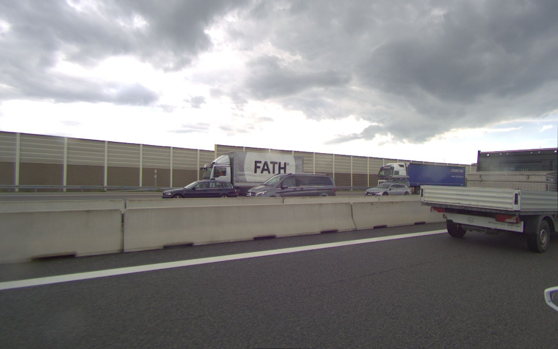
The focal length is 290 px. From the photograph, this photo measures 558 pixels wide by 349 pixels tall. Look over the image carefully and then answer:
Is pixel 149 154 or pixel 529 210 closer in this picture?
pixel 529 210

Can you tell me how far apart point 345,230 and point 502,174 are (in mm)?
3868

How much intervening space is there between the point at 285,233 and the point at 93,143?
118ft

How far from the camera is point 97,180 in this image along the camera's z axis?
34.7 metres

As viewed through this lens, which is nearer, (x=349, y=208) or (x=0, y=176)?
(x=349, y=208)

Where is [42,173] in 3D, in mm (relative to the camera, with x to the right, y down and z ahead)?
(-26245, -318, 31428)

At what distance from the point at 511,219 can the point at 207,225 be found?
244 inches

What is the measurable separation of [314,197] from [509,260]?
8450 mm

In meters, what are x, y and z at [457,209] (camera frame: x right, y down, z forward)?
(2.78, 0.49, 4.52)

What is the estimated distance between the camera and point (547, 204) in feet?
21.5

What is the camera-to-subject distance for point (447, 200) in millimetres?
4892

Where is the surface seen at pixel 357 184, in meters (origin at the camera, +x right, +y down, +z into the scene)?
(12.75, 1.22, 47.75)

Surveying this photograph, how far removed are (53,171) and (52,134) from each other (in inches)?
159

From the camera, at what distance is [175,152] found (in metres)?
41.1

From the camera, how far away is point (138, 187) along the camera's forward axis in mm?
31337

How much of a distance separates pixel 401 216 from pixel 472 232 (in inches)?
52.3

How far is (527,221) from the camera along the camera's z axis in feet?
20.6

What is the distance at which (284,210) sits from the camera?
7458 millimetres

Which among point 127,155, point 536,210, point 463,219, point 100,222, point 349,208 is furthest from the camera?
point 127,155

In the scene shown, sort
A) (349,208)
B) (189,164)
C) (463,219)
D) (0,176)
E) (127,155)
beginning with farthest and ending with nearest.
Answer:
(189,164) > (127,155) > (0,176) > (349,208) > (463,219)

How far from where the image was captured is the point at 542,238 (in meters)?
7.59

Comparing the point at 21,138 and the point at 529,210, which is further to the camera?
the point at 21,138

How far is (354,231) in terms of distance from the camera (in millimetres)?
7824
